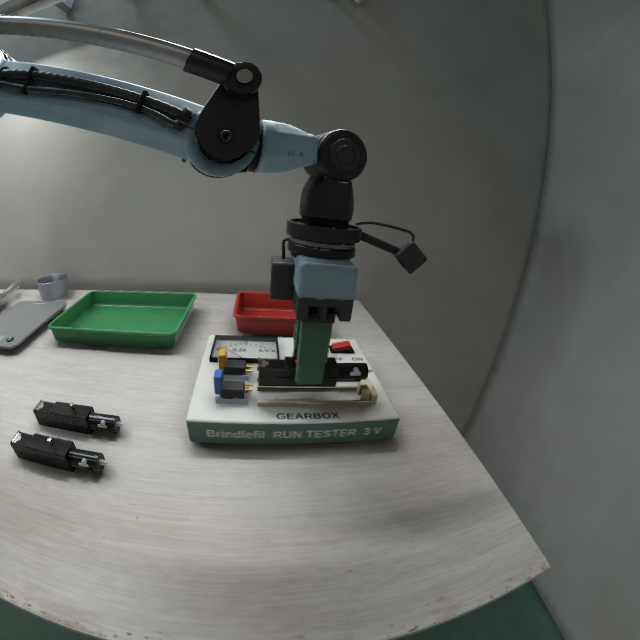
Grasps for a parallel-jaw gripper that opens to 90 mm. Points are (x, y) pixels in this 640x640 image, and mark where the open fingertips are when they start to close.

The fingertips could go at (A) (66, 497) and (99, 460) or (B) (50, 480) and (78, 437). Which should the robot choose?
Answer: B

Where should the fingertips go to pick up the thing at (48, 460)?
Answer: [[42, 480], [63, 433]]

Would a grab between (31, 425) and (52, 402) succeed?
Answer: No

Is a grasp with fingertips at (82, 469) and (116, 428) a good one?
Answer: No

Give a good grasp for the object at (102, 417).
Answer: [[63, 440], [95, 405]]

